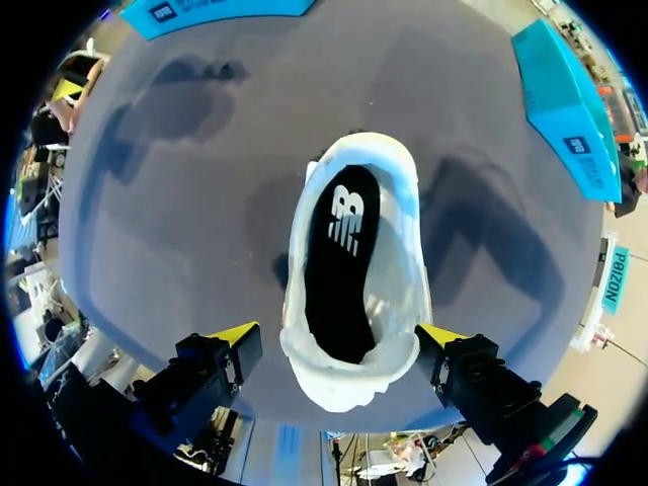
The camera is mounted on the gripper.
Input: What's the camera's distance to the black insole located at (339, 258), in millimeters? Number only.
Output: 186
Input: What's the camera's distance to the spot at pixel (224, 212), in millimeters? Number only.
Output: 208
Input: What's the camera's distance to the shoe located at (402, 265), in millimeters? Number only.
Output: 156
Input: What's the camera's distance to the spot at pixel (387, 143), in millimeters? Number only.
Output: 100
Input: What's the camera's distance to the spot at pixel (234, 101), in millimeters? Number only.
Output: 185
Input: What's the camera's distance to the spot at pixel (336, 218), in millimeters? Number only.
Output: 178
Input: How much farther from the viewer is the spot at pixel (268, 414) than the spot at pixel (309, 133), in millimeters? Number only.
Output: 63
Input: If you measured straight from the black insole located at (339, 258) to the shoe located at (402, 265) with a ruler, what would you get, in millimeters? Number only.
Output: 56
